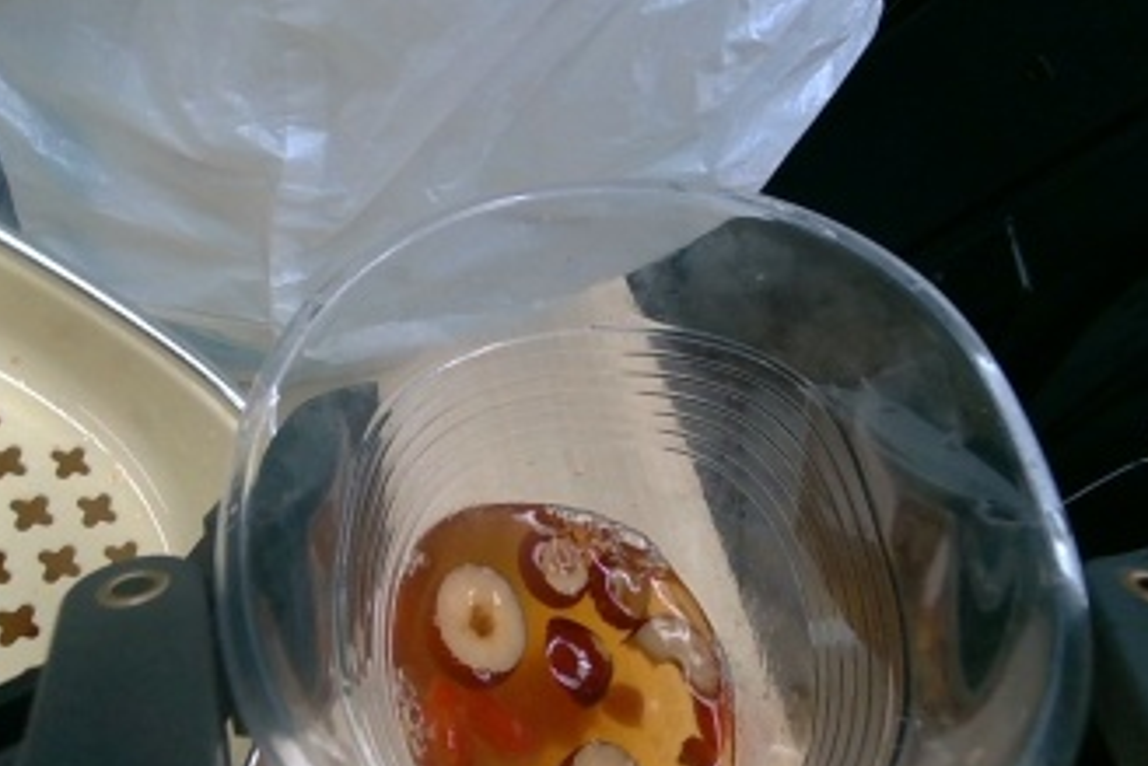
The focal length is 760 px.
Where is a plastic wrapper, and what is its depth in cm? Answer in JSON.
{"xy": [243, 117], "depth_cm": 18.1}
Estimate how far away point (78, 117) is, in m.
0.197
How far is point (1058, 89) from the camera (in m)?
1.324
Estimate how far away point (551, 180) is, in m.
0.204
